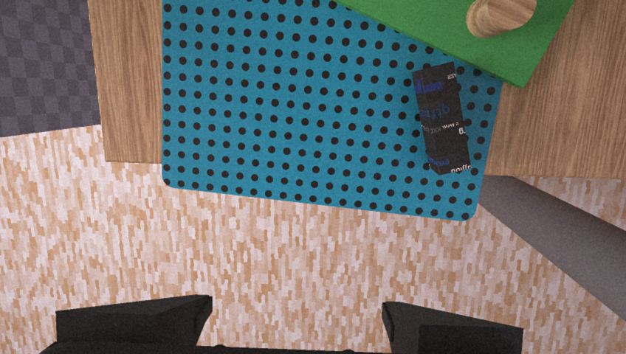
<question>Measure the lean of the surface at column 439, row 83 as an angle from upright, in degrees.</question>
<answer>90</answer>
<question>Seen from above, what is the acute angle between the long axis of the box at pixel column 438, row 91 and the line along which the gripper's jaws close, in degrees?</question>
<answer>74</answer>
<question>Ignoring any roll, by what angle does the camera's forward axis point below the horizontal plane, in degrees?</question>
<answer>76</answer>
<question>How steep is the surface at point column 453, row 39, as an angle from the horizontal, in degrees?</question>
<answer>0</answer>
